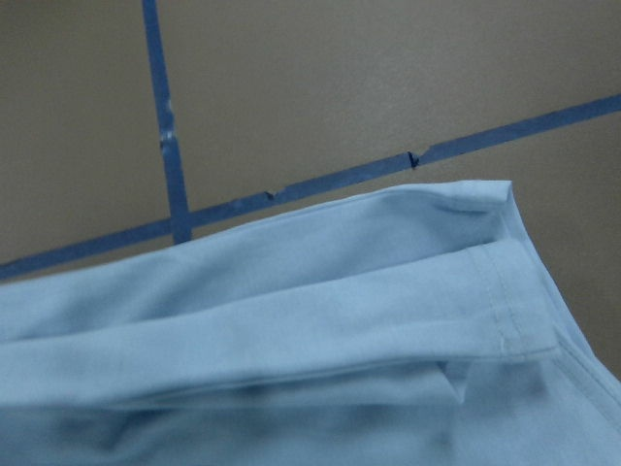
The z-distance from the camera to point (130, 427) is 190 millimeters.
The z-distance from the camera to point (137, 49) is 300 millimeters.
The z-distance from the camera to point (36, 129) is 278 millimeters.
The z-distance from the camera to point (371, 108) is 255 millimeters.
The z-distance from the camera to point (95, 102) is 283 millimeters.
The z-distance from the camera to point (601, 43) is 256 millimeters.
